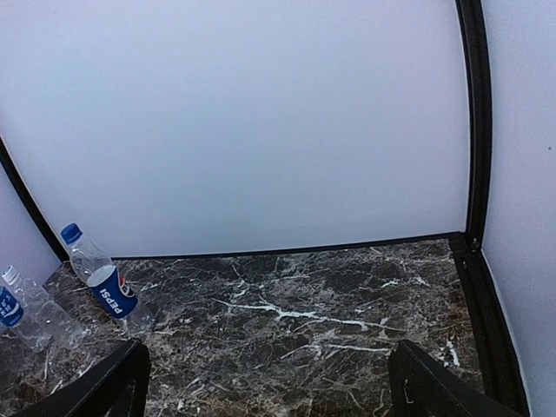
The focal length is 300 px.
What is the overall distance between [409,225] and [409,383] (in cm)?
48.0

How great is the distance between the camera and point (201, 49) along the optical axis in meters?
0.427

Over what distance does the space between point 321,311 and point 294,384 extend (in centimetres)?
12.4

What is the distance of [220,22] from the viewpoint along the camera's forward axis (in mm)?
396

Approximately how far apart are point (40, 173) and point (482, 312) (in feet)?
3.558

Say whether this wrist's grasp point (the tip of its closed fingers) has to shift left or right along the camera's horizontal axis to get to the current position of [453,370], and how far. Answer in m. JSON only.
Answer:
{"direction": "right", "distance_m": 0.221}

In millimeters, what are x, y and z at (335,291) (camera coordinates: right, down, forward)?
(105, 130, 452)

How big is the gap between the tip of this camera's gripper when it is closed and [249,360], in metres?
0.335

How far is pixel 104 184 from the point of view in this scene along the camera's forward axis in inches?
25.44

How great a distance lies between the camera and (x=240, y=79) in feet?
1.452

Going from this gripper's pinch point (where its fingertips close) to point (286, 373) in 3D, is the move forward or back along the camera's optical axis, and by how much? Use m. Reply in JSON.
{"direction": "forward", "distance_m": 0.259}

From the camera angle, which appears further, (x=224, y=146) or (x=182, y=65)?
(x=224, y=146)

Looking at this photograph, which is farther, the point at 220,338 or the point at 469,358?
the point at 220,338

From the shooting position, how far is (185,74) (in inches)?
17.99

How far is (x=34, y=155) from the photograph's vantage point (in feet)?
2.185

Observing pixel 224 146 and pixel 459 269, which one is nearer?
pixel 459 269

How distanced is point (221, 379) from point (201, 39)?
0.515 meters

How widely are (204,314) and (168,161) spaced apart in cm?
30.1

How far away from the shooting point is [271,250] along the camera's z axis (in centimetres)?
62.2

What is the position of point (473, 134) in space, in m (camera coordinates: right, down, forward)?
(0.315, -0.116, 0.375)

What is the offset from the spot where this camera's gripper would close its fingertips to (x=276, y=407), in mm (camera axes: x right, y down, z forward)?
(8, 193, 218)

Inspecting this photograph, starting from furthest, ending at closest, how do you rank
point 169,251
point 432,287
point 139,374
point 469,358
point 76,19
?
1. point 169,251
2. point 76,19
3. point 432,287
4. point 469,358
5. point 139,374

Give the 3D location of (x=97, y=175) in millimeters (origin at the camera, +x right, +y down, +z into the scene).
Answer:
(-416, -83, 635)

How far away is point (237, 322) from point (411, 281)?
0.924ft

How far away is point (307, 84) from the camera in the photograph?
16.68 inches

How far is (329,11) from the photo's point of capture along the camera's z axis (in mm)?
354

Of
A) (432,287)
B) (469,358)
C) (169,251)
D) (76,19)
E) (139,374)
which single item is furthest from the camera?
(169,251)
